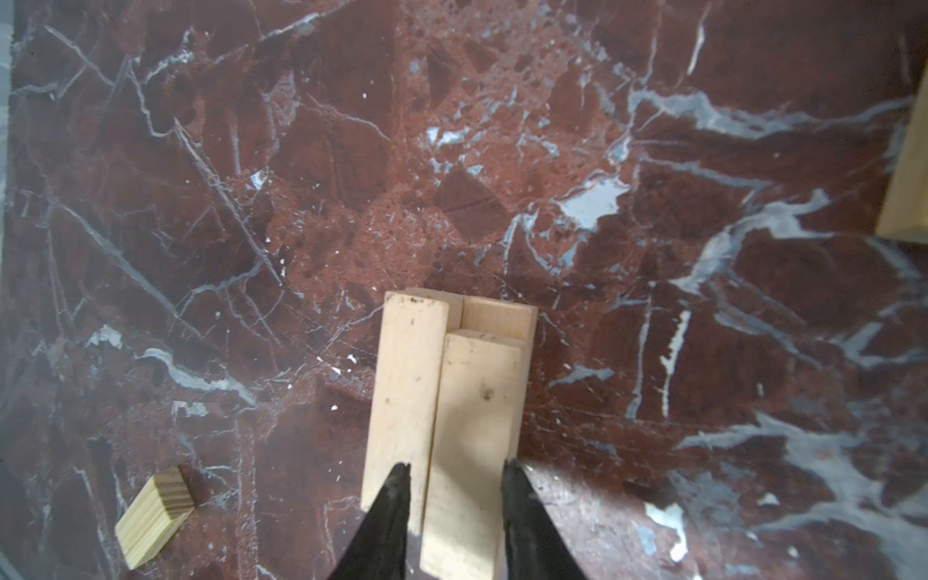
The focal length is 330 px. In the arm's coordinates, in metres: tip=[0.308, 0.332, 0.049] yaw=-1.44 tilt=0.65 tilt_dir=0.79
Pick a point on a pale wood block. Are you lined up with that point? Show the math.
Pale wood block: at (481, 391)
Where the gripper would land if it went straight down: (460, 464)
Offset right in the image ≈ 0.007 m
Offset up in the image ≈ 0.021 m
Image right, in the arm's axes = (cos(yaw), sin(yaw)) = (cos(-1.44), sin(-1.44)) = (0.130, -0.991)
Image up, in the arm's axes = (-sin(yaw), cos(yaw)) = (0.991, 0.130)
Move = offset right × image right + offset up × image up = 0.007 × (0.130, -0.991) + 0.021 × (0.991, 0.130) = (0.022, -0.004) m
Goal = tip + move = (0.308, 0.332) + (0.022, -0.004) = (0.330, 0.328) m
Length of the move = √(0.022² + (-0.004)²) = 0.022 m
Lined up (within 0.02 m)? 0.022 ≥ 0.02, so no
